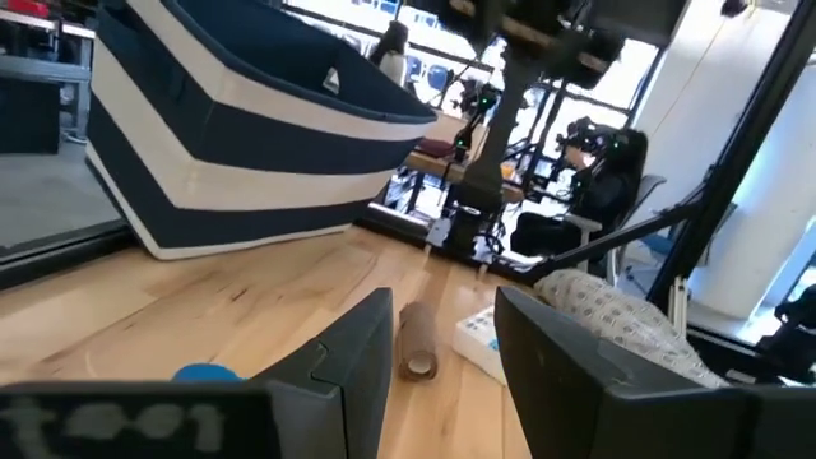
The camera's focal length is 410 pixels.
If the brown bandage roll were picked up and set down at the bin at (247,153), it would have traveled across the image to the left.
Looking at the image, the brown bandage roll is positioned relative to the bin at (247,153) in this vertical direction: down.
